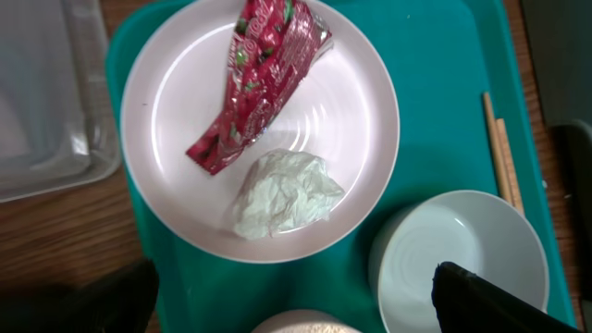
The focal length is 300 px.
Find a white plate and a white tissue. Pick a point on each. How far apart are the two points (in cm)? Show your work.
White plate: pixel (167, 103), depth ≈ 20.7 cm
White tissue: pixel (282, 195), depth ≈ 19.3 cm
Difference across the image ≈ 10.2 cm
Depth difference = 20.7 − 19.3 = 1.4 cm
Straight-line distance = √(difference across the image² + depth difference²) = √(10.2² + 1.4²) = 10.3 cm
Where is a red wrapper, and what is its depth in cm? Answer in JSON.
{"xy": [264, 84], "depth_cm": 20.0}
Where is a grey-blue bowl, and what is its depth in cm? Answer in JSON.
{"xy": [462, 250], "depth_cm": 23.7}
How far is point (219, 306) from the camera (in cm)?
21.3
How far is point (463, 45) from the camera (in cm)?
24.6
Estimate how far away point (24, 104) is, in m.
0.198
